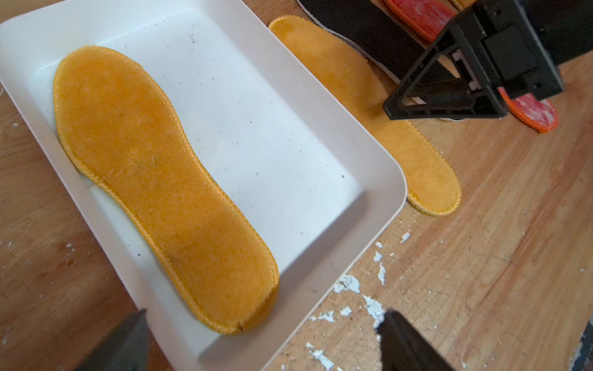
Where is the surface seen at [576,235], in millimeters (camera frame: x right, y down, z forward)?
(252, 40, 317)

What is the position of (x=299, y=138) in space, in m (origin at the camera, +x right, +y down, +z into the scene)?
(0.001, -0.039, 0.263)

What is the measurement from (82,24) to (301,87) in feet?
0.611

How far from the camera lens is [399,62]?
0.330m

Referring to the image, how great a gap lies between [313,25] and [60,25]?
0.234 meters

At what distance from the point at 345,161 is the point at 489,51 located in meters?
0.118

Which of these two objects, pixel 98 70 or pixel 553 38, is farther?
pixel 98 70

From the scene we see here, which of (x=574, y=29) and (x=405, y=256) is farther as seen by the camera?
(x=405, y=256)

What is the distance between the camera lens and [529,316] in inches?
10.65

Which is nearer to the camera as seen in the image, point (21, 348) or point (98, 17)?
point (21, 348)

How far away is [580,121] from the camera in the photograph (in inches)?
15.22

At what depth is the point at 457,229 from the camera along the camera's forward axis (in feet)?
0.919

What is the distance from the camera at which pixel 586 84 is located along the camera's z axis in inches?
16.53

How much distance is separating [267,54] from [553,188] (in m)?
0.303

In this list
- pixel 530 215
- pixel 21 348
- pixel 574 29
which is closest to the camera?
pixel 21 348

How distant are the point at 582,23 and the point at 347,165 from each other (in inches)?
6.25

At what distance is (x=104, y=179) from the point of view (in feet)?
0.639

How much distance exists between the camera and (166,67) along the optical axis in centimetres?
24.7

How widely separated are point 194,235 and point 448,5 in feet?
1.381

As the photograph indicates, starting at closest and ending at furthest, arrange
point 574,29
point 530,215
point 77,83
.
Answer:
point 574,29, point 77,83, point 530,215

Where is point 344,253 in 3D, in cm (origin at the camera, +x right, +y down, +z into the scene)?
(3.1, 4.2, 22.2)

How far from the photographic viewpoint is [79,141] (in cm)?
19.8

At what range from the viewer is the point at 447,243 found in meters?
0.272
